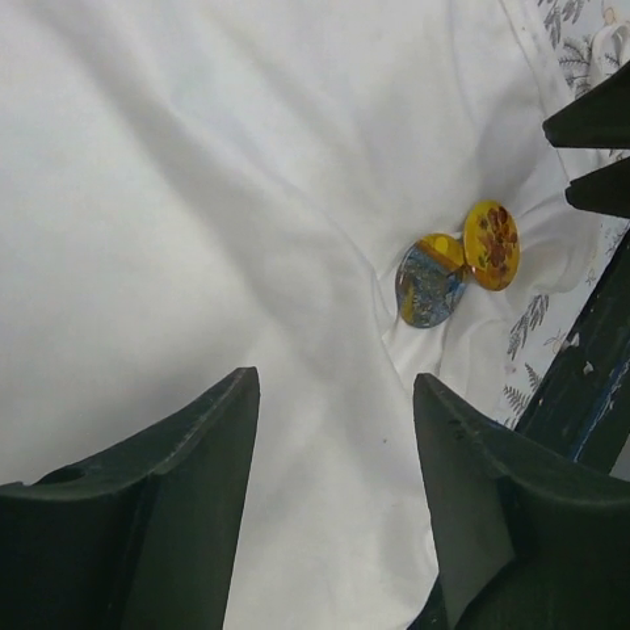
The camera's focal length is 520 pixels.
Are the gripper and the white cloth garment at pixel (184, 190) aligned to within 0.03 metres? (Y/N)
N.
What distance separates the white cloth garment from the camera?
Approximately 0.17 metres.
